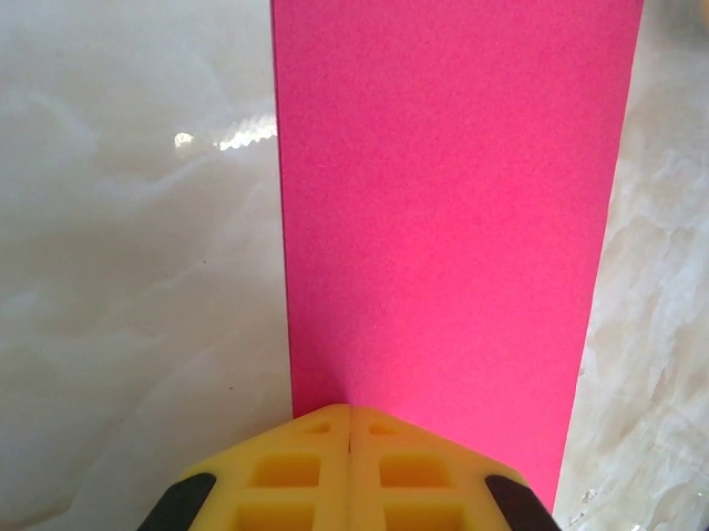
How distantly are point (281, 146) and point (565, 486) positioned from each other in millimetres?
164

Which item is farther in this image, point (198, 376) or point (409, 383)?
point (409, 383)

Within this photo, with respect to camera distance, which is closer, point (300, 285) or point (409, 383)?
point (300, 285)

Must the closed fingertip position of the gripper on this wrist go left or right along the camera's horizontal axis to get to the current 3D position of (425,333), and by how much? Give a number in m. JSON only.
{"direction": "right", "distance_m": 0.017}

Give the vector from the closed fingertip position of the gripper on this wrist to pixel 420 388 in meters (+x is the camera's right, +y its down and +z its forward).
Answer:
(0.017, -0.006, 0.010)

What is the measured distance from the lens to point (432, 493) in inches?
2.33

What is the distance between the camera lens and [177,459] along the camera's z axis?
0.253 feet

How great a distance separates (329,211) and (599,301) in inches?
4.12

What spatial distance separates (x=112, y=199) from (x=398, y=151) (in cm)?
5.0

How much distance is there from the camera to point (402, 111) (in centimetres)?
8.2

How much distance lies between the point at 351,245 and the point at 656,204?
0.12m

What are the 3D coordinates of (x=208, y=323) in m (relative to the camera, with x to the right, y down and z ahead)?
(-0.023, 0.009, 0.073)

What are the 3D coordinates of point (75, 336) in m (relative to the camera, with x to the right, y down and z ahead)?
(-0.040, 0.010, 0.063)

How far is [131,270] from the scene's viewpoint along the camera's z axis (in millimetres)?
65

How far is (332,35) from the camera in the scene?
0.07 meters

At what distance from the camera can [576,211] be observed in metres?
0.12

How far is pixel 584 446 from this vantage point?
0.529 ft

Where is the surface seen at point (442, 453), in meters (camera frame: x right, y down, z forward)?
(0.015, 0.030, 0.070)

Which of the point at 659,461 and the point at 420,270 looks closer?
the point at 420,270

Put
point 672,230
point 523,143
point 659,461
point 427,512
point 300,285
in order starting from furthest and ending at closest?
point 659,461 > point 672,230 > point 523,143 > point 300,285 > point 427,512

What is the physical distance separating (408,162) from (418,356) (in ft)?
0.14

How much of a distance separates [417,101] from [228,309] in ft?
0.17

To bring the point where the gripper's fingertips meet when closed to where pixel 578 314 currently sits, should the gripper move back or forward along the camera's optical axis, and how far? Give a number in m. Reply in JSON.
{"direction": "forward", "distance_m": 0.040}

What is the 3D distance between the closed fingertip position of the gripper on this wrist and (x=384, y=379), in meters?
0.01

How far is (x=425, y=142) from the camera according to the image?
8.6cm

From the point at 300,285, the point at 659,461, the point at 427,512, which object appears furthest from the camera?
the point at 659,461

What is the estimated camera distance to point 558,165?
0.11 metres
